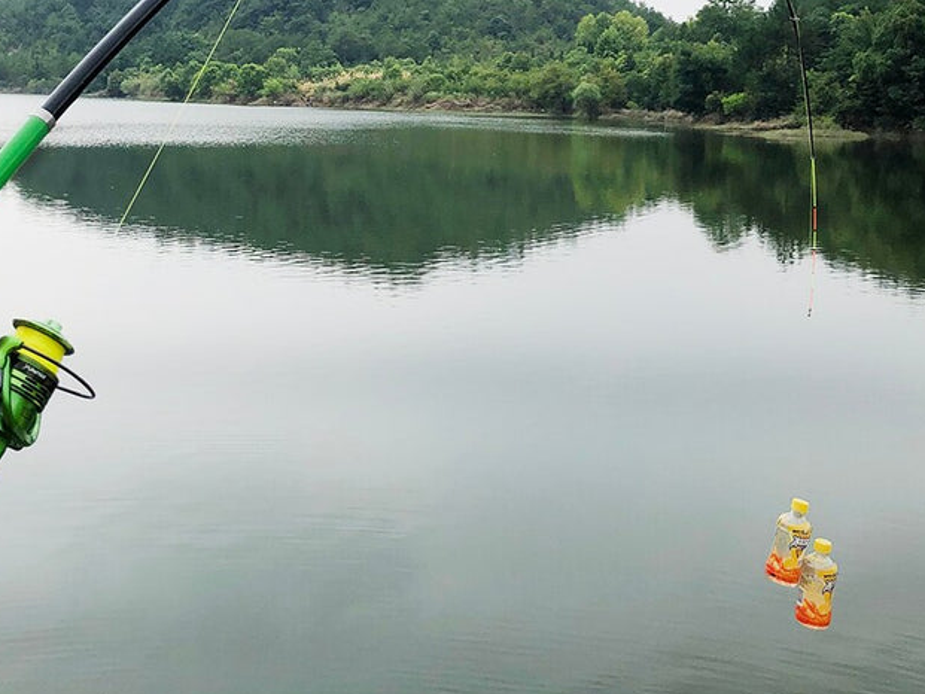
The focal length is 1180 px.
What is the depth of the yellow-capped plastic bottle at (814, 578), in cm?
494.1
